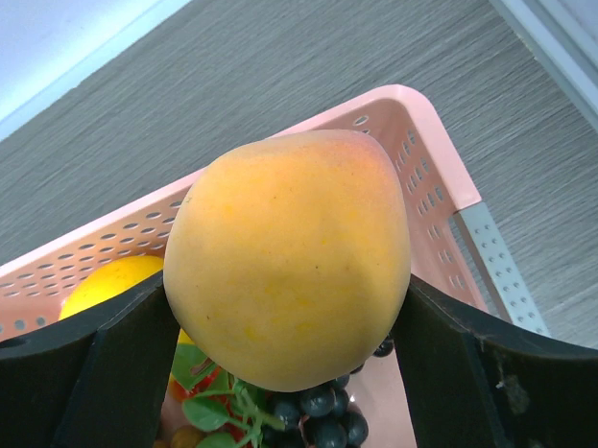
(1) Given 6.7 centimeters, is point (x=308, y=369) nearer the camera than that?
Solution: no
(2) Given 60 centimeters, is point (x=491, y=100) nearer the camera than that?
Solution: yes
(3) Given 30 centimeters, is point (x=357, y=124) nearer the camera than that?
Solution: yes
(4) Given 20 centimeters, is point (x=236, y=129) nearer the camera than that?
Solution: no
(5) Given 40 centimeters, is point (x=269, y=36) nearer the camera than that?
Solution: yes
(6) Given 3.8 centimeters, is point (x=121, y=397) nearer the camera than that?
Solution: no
